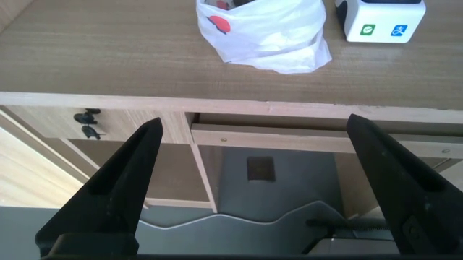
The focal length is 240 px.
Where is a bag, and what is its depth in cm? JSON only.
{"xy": [264, 35], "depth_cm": 25.1}
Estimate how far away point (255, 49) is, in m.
0.272
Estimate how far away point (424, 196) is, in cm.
7.5
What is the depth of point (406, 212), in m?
0.082
